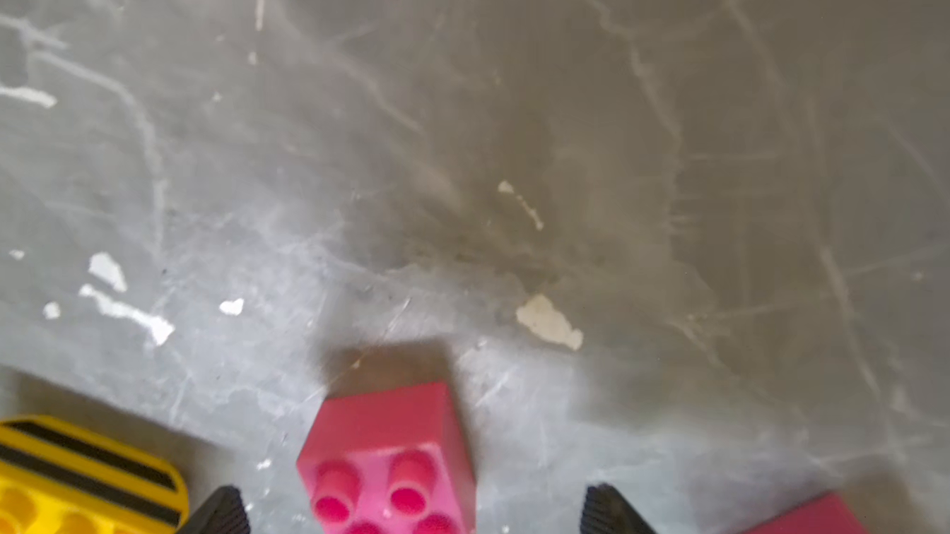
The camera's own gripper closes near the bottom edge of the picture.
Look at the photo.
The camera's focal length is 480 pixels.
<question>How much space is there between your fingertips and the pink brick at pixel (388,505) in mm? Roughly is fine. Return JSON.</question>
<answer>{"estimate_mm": 4}</answer>
